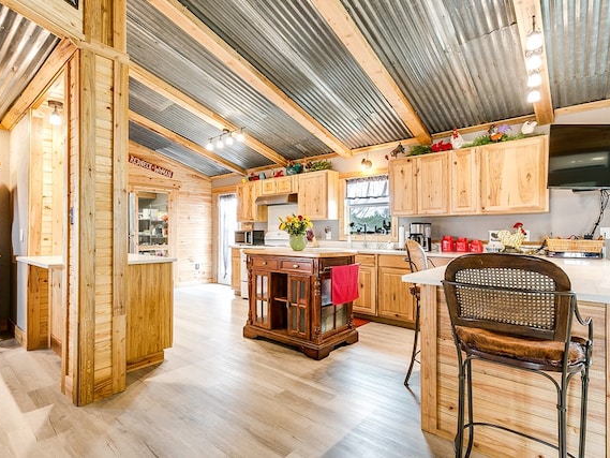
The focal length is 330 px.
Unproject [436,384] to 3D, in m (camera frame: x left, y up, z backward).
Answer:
(-0.80, -0.95, -2.04)

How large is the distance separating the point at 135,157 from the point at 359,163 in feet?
15.2

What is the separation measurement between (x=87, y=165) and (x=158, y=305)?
1.41m

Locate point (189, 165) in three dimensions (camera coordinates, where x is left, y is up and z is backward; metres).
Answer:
(2.69, 1.47, -7.51)

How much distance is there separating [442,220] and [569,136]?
5.49ft

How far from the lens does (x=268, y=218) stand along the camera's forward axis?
7.00m

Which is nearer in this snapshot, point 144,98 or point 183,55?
point 183,55

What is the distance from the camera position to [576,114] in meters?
3.89

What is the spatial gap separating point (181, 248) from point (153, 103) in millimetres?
3315

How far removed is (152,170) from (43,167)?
3431 mm

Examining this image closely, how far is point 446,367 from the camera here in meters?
2.02

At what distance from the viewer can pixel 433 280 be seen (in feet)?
6.08

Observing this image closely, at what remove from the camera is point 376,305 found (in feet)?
15.1

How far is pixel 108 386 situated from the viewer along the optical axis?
2.41 meters

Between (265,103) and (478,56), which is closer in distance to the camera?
(478,56)

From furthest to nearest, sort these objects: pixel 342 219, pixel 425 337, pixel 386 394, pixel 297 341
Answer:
pixel 342 219 → pixel 297 341 → pixel 386 394 → pixel 425 337

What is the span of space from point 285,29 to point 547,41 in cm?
246

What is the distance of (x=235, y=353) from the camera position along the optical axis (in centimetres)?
333

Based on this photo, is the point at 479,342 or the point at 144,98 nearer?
the point at 479,342

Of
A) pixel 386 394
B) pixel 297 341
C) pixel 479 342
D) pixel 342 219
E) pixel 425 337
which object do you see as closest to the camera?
pixel 479 342

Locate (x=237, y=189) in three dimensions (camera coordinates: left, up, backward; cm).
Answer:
(146, 86, -702)

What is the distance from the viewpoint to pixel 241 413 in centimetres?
223

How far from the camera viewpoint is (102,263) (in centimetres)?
239
